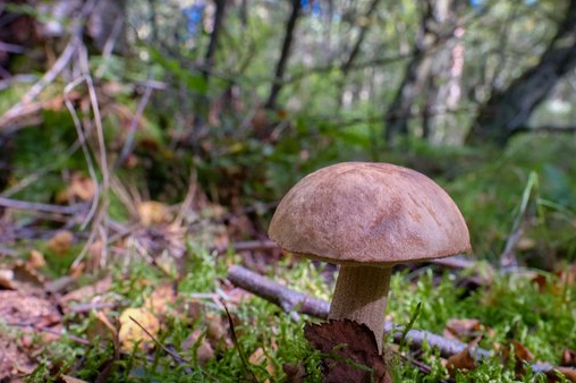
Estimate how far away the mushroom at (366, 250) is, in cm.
22.6
